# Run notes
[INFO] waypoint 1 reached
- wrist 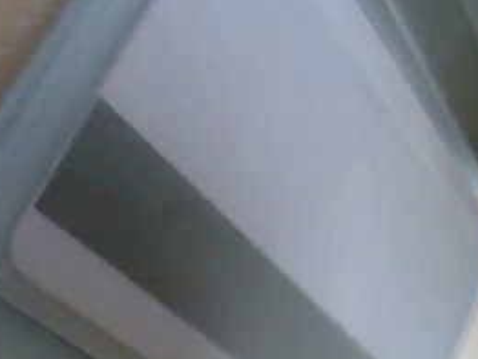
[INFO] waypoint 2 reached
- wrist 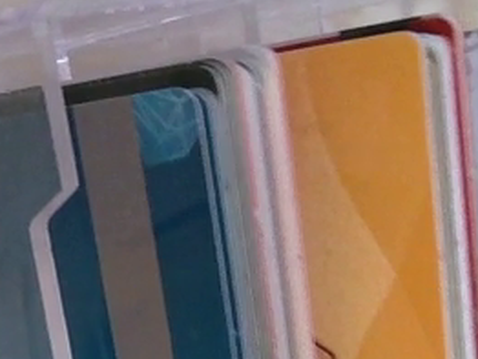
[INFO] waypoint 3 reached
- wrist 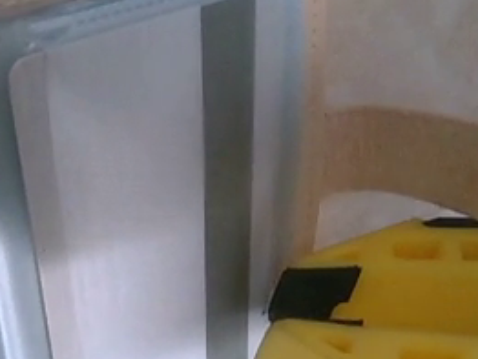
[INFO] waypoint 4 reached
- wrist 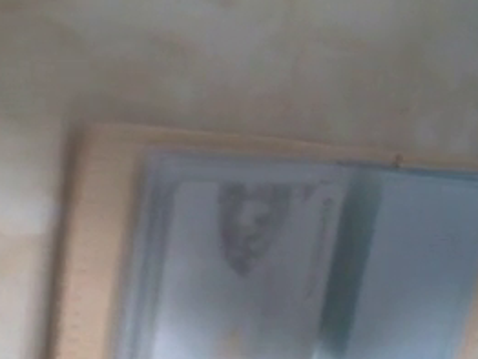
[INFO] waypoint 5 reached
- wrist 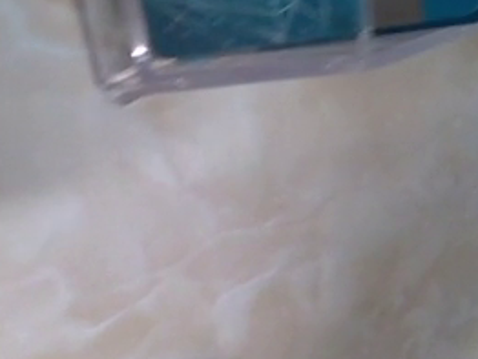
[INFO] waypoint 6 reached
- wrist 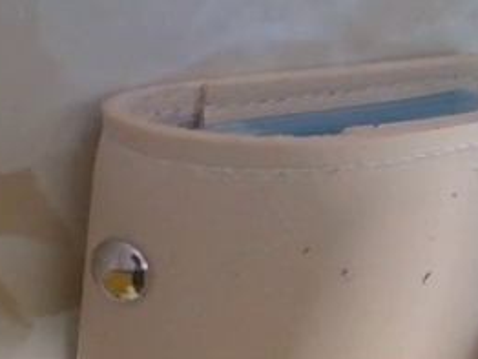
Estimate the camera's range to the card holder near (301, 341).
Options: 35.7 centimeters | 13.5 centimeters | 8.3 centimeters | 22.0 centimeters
8.3 centimeters

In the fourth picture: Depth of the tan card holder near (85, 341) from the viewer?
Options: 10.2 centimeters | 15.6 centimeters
15.6 centimeters

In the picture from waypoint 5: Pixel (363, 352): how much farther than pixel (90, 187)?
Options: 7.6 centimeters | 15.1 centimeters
7.6 centimeters

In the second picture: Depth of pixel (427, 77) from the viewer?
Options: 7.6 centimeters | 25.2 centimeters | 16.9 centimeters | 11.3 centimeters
11.3 centimeters

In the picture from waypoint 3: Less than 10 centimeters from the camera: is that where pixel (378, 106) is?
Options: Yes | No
No

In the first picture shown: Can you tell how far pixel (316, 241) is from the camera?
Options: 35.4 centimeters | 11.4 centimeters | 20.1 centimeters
11.4 centimeters

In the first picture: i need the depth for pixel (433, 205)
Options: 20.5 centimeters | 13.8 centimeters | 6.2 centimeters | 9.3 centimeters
13.8 centimeters

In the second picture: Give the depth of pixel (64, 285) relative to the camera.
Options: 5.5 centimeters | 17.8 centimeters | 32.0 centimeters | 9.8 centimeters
9.8 centimeters

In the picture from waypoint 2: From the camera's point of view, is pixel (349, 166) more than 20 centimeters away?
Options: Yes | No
No

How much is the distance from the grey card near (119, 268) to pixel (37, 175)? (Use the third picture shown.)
2.6 centimeters

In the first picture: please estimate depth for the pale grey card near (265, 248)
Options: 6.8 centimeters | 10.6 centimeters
10.6 centimeters

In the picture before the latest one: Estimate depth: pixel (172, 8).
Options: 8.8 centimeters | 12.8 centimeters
12.8 centimeters

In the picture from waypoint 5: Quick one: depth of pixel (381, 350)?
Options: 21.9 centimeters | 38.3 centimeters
21.9 centimeters

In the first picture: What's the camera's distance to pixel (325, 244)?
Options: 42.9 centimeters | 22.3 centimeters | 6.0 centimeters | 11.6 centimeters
11.6 centimeters

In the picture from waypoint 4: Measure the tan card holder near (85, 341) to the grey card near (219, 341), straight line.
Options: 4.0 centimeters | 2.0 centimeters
4.0 centimeters

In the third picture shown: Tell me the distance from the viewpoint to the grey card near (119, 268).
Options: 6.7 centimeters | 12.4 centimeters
12.4 centimeters

